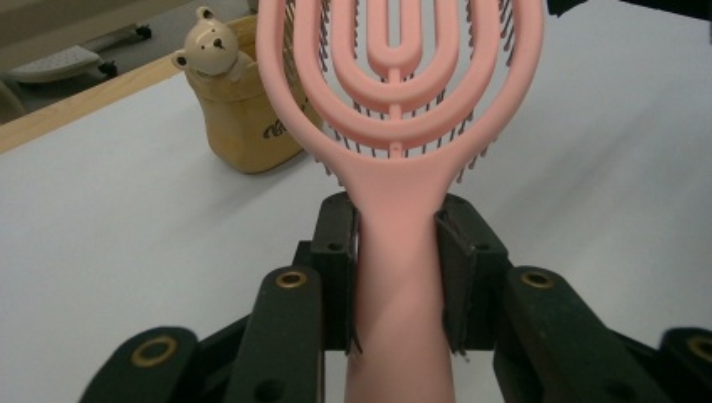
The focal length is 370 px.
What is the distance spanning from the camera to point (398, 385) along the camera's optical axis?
7.1 cm

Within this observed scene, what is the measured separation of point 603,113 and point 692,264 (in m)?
0.126

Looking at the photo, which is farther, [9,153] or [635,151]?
[9,153]

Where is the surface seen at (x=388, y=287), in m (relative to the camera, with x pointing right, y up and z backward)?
(0.007, -0.018, -0.075)

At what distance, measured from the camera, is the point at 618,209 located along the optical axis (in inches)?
8.38

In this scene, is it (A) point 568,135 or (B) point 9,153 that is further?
(B) point 9,153

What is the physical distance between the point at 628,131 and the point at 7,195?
453 millimetres

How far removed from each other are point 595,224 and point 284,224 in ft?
0.602

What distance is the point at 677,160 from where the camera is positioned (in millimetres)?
231

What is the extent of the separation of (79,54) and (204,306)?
185.2 centimetres

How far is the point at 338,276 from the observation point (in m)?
0.066

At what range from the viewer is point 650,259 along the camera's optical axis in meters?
0.191

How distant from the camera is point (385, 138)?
0.284ft

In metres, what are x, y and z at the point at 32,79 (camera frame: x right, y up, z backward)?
(-1.351, 0.510, -1.510)

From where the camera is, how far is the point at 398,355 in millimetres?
72

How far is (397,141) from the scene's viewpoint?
8.6 centimetres

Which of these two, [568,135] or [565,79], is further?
[565,79]

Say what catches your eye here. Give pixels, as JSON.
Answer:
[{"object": "pink hairbrush", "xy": [402, 101]}]
